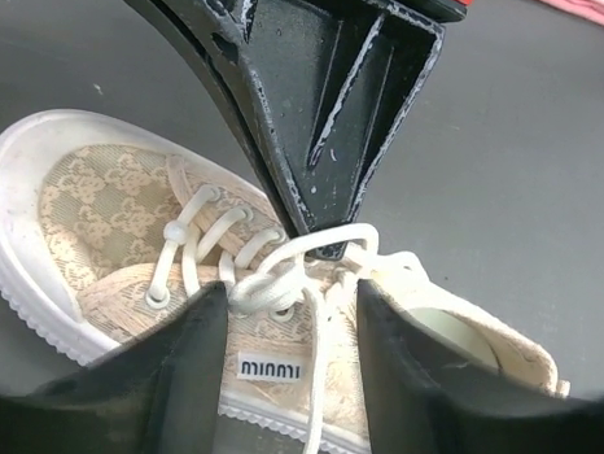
### In this picture, how far from the camera is the spot at pixel (449, 378) in meters? Use a full sentence.
The spot at pixel (449, 378) appears at a camera distance of 0.082m.

### Is the spot at pixel (252, 426) nearer the camera than the small white side label at (265, 367) is? (yes/no)
No

### is the spot at pixel (310, 297) nearer to camera compared to the spot at pixel (267, 118)
(yes/no)
No

### What depth does the camera see the spot at pixel (95, 188) at in meters? Use a full sentence.
The spot at pixel (95, 188) sits 0.197m from the camera.

